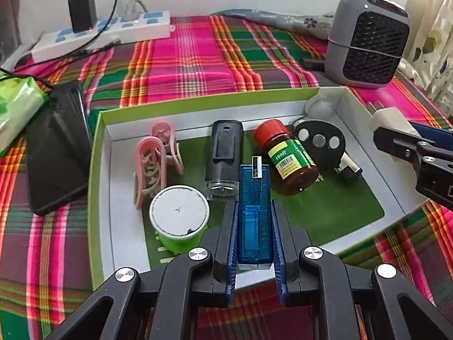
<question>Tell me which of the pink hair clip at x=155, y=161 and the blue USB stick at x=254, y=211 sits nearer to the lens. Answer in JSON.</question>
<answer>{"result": "blue USB stick"}</answer>
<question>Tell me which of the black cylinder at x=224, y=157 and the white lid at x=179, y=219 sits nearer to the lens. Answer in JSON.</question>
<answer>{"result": "white lid"}</answer>
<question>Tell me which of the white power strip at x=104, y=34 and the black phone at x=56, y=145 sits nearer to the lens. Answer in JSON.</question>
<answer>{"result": "black phone"}</answer>
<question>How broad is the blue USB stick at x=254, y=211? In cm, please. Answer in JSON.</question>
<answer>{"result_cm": 1.6}</answer>
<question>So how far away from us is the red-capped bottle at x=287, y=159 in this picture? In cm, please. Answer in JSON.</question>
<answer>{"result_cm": 16.7}</answer>
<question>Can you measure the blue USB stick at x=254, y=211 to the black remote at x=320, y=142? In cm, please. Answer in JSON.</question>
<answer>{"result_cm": 9.7}</answer>
